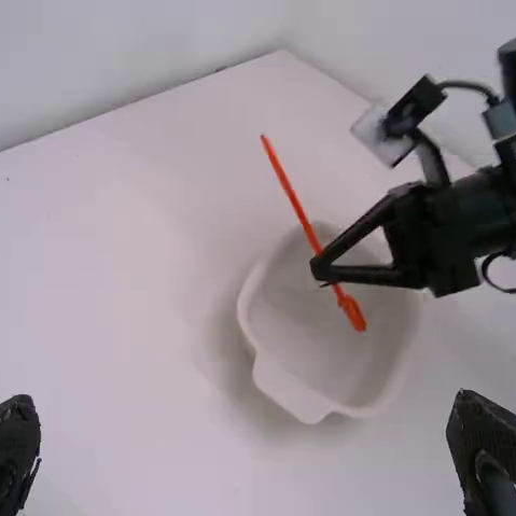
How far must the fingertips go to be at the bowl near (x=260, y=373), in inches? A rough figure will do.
About 8 inches.

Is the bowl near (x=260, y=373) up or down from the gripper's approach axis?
Down.

